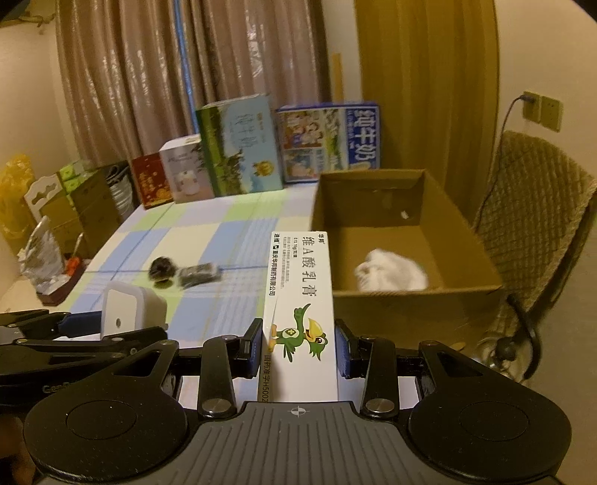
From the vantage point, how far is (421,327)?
0.883 ft

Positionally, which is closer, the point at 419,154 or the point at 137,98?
the point at 419,154

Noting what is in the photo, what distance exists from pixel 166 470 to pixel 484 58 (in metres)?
1.083

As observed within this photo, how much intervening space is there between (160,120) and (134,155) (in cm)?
28.6

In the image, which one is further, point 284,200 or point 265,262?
point 284,200

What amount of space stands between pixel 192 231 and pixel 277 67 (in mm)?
1213

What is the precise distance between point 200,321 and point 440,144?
869 mm

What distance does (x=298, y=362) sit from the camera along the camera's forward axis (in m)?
0.120

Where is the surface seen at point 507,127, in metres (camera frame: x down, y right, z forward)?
(-0.437, 0.700, 0.659)

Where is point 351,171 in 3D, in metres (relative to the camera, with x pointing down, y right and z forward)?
(-0.164, 0.102, 0.507)

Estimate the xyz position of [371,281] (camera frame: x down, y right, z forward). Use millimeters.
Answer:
(26, 82, 305)

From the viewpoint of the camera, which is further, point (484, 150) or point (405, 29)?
point (484, 150)

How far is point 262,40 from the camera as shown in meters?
1.182

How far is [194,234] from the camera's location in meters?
0.639

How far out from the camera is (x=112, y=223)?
4.436 feet

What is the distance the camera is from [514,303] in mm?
381

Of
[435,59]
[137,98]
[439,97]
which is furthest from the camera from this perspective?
[137,98]

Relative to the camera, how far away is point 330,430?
0.050 m

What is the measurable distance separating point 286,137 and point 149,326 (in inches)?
26.23

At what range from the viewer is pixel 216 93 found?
138.4 cm

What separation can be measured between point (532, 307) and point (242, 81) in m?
1.695

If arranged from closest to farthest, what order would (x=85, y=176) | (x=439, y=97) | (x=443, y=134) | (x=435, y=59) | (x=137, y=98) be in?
(x=435, y=59) < (x=439, y=97) < (x=443, y=134) < (x=85, y=176) < (x=137, y=98)

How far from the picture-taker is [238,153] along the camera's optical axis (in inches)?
27.83
